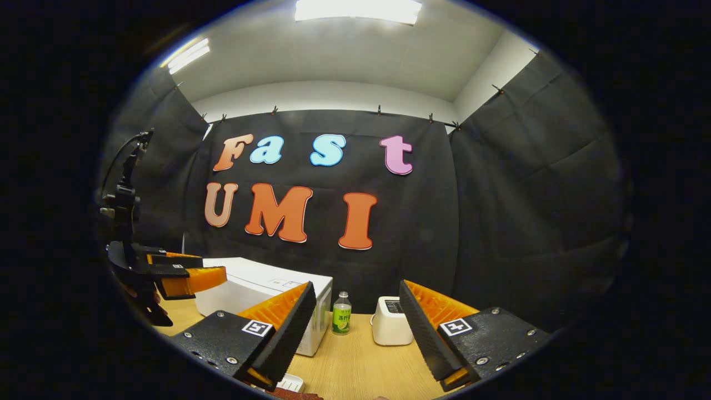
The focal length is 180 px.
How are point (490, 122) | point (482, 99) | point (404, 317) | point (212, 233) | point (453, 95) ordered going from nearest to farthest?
point (404, 317) → point (490, 122) → point (212, 233) → point (482, 99) → point (453, 95)

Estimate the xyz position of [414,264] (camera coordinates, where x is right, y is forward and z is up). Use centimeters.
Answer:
(26.8, 75.8, -32.1)

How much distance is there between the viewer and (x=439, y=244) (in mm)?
775

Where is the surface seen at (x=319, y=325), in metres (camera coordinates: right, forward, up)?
(-0.111, 0.389, -0.398)

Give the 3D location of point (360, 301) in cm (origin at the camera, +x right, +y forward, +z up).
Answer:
(1.1, 72.0, -52.2)

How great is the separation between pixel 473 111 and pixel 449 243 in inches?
65.22

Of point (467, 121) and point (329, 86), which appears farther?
point (329, 86)

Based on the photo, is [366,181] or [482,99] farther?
[482,99]

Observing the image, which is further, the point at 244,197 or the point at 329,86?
the point at 329,86

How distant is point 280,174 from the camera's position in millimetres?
865

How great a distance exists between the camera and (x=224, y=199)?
0.830 metres

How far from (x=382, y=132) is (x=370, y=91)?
4.245 ft

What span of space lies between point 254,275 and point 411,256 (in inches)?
25.92

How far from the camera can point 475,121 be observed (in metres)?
0.804

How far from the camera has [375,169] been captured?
86.4 centimetres

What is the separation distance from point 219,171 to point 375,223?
1035mm

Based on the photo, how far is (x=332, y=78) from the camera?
1675mm

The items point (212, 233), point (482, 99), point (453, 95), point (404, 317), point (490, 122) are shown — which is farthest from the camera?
point (453, 95)

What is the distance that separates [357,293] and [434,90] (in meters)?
2.477

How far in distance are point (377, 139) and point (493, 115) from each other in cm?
72.0

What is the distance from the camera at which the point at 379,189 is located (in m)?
0.843

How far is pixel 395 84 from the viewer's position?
1686 mm

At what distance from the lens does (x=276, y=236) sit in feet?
2.602
